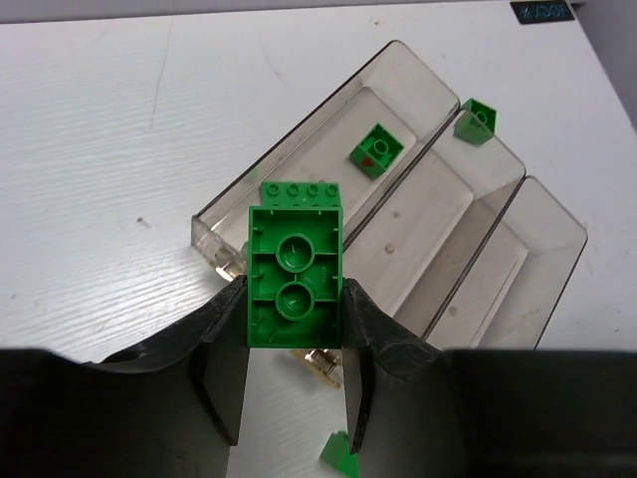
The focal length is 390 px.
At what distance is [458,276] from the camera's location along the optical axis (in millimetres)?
279

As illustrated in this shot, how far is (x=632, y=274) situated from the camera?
421 millimetres

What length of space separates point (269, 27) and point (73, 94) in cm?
17.5

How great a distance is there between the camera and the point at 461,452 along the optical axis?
0.037 metres

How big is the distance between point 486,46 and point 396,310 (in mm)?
329

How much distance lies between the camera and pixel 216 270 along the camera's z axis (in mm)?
263

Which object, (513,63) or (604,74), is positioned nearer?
(513,63)

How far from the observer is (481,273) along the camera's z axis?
357mm

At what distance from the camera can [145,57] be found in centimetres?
30.7

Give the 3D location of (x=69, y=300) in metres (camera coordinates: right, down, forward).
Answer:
(-0.156, 0.037, 0.249)

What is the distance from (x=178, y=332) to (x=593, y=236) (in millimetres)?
469

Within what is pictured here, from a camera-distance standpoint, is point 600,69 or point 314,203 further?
point 600,69

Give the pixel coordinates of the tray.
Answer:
[299, 139]

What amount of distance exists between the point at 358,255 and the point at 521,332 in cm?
14.2

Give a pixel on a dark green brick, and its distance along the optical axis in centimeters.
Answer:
(296, 249), 13.4 centimeters

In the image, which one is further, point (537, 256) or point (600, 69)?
point (600, 69)

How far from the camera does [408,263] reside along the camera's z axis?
0.335 metres

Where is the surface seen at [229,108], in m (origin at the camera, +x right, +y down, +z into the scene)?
(-0.067, -0.110, 0.319)

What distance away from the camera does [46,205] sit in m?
0.258
